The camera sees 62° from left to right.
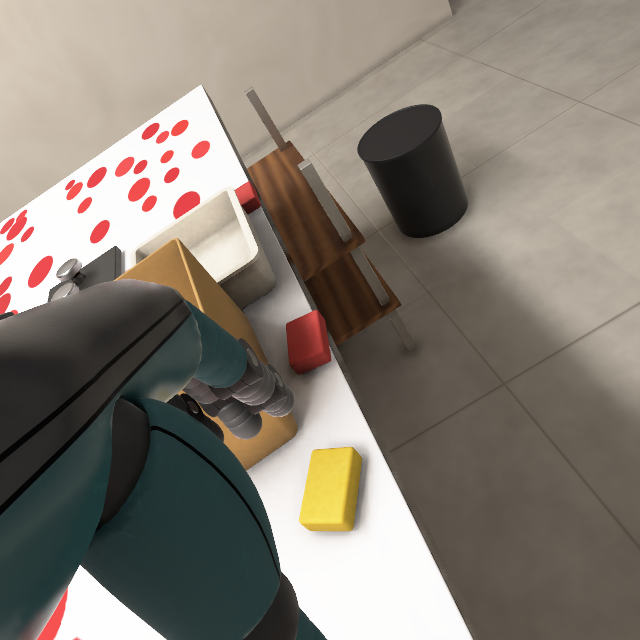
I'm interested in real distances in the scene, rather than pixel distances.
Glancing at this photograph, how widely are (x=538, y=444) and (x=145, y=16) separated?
2.369 meters

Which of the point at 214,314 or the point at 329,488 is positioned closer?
the point at 329,488

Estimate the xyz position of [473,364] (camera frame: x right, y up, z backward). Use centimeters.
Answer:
(38.2, -11.1, -131.6)

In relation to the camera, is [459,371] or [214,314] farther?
[459,371]

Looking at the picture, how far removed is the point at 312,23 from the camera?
8.382 ft

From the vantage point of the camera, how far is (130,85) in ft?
8.149

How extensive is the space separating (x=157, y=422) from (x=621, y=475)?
1.128 meters

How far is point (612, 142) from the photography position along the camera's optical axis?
158.8cm

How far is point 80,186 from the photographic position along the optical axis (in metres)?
1.169

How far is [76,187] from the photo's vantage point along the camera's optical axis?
1.179 meters

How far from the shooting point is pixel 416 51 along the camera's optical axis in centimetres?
266.1

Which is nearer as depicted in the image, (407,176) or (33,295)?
(33,295)

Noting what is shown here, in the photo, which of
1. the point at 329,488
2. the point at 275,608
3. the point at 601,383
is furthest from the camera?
the point at 601,383

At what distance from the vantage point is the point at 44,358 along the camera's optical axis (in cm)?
7.5

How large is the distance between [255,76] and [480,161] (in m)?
1.347

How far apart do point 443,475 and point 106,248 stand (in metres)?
0.831

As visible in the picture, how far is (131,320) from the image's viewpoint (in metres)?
0.104

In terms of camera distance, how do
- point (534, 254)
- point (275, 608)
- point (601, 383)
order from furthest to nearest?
point (534, 254), point (601, 383), point (275, 608)

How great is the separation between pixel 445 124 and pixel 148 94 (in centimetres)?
141.8

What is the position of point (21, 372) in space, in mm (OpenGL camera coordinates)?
(-39, -7, -70)

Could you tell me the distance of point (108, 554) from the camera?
82 mm

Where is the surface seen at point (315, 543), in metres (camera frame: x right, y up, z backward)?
(-0.003, -0.152, -0.361)

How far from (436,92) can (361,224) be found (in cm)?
81.8
